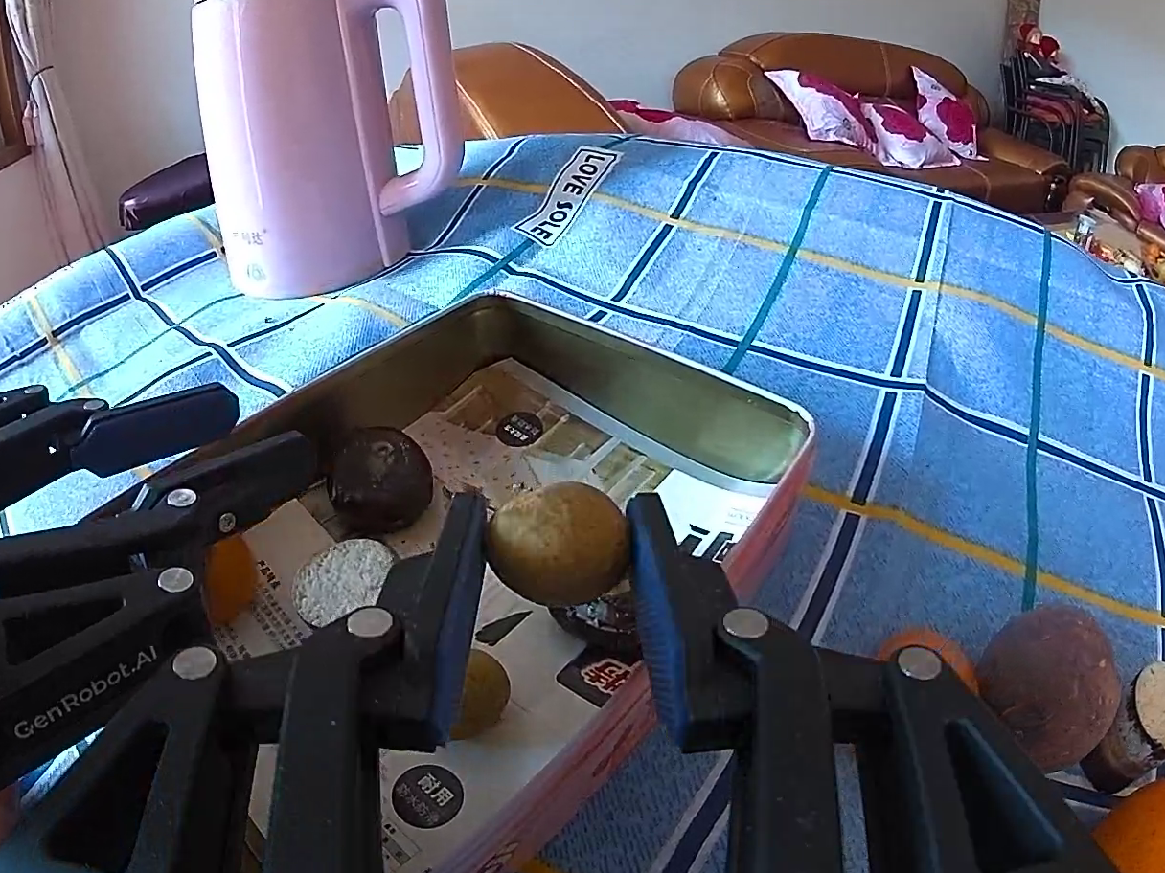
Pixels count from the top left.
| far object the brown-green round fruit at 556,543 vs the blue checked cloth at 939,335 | blue checked cloth |
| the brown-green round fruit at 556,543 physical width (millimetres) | 27 |
